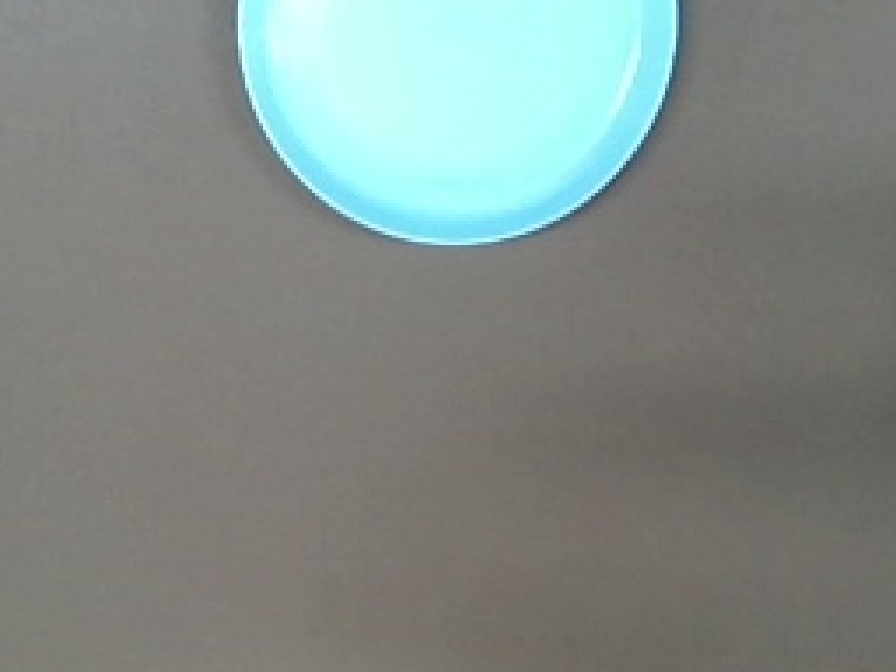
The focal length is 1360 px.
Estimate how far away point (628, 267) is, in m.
0.610
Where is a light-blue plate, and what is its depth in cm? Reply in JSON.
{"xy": [460, 15], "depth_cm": 58.4}
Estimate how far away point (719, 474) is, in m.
0.628
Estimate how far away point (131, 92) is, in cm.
60.4
